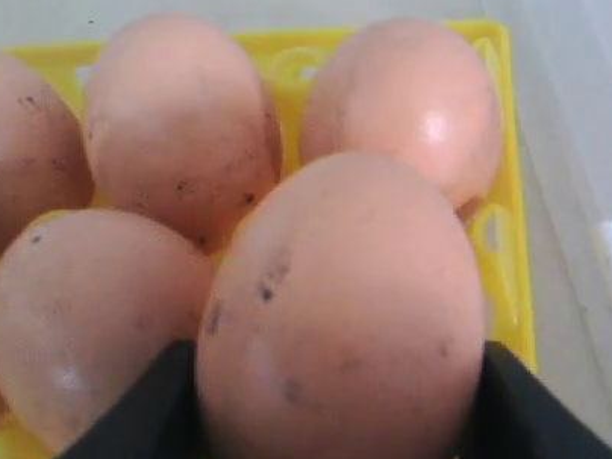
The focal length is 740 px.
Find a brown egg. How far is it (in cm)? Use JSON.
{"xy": [340, 346], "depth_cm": 8.9}
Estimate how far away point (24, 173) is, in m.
0.158
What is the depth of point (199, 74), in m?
0.149
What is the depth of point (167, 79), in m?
0.148
